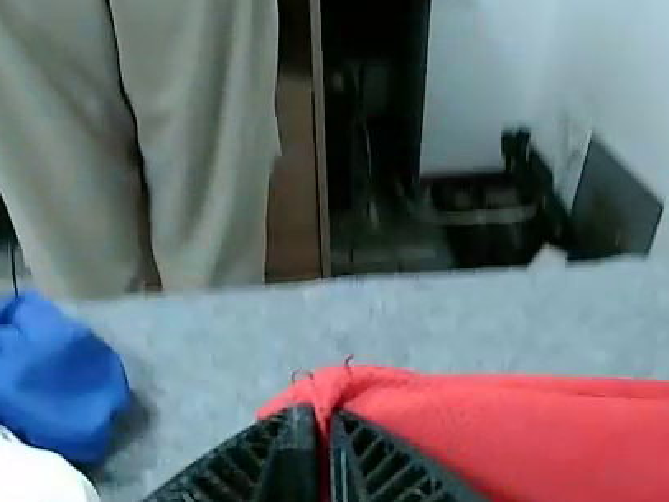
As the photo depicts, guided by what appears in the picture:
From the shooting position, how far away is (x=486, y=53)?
133.8cm

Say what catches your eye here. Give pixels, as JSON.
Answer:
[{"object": "blue shirt", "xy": [7, 376]}, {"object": "red shirt", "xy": [631, 483]}]

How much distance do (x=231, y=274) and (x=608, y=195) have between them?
0.584 m

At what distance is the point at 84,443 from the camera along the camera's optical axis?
464 millimetres

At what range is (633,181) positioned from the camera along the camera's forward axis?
3.516 feet

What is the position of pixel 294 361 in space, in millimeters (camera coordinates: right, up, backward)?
(-30, -81, -548)

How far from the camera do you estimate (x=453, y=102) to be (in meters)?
1.450

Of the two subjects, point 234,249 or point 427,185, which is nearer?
point 234,249

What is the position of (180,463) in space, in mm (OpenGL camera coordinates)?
(-100, -138, -484)

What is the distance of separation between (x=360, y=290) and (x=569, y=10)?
2.511 ft

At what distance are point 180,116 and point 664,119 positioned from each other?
0.614m

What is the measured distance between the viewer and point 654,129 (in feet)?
3.297

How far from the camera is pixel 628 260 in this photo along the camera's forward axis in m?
0.605

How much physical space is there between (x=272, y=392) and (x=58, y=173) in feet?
1.629

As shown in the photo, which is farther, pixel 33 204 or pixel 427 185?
pixel 427 185

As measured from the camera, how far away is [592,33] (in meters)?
1.112

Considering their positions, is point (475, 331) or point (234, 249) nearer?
point (475, 331)

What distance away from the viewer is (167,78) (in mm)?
835
